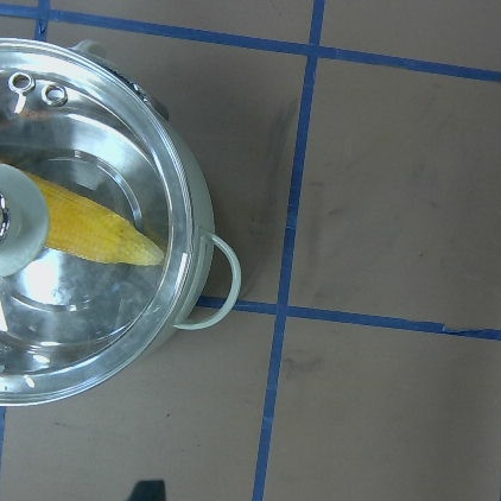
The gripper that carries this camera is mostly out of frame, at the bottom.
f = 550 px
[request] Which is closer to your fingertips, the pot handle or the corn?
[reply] The pot handle.
